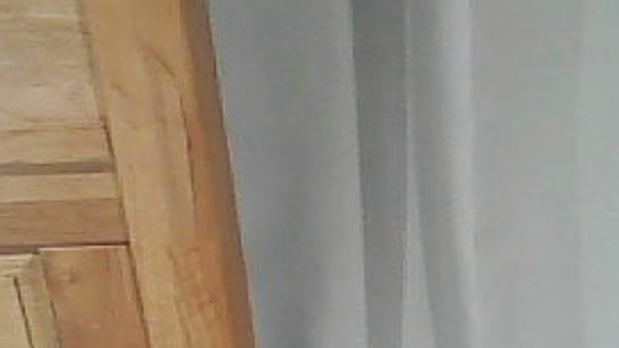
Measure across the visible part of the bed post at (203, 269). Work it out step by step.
Real size: about 7.2 cm
Edges: (138, 280), (241, 264)
Size in the image = sqrt((241 - 138)^2 + (280 - 264)^2) = 104 px
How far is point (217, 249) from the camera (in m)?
0.77
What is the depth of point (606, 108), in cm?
84.0
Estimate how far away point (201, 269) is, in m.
0.77
